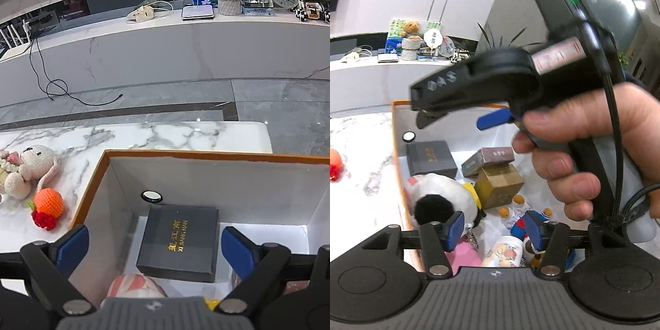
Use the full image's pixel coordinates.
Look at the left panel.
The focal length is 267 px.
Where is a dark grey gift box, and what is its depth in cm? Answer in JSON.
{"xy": [180, 240], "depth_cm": 25.5}
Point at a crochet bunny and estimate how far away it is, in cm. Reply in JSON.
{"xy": [25, 169], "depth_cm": 34.8}
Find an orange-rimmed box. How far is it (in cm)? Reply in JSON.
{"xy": [217, 157], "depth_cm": 21.7}
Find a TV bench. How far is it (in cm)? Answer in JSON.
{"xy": [125, 45], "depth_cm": 114.4}
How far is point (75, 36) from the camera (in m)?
1.193
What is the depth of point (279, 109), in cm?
100.9
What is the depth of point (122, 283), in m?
0.217
